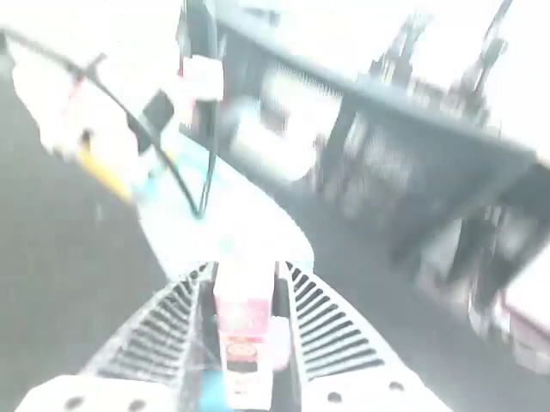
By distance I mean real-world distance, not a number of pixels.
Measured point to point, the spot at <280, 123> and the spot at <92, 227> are 0.295 m apart.
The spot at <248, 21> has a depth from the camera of 0.472 m.
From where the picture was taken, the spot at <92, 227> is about 0.387 m away.
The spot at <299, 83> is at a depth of 0.490 m.
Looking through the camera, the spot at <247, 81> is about 0.543 m away.
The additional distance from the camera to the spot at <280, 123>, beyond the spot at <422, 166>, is 0.090 m.
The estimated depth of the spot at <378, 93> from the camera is 0.432 m.
